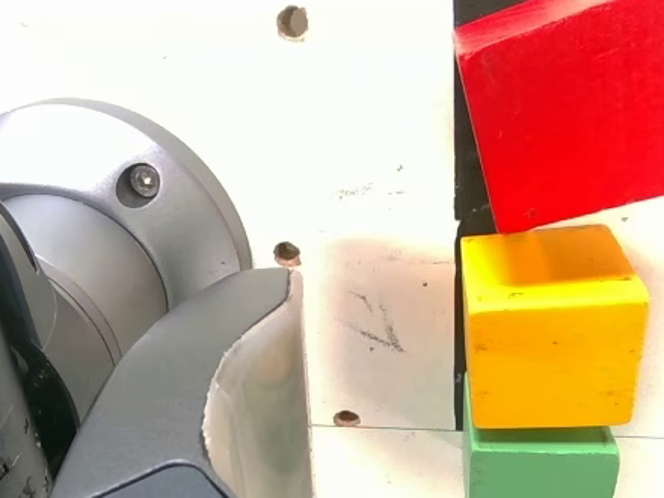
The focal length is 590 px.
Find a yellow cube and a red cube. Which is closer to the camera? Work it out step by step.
Yellow cube: at (557, 299), depth ≈ 14.0 cm
Red cube: at (580, 73), depth ≈ 11.1 cm
Depths: 11.1 < 14.0
Answer: red cube
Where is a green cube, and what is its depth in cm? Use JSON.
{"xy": [539, 483], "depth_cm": 16.9}
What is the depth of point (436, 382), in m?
0.206
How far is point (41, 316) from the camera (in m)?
0.123
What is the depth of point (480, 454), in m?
0.168
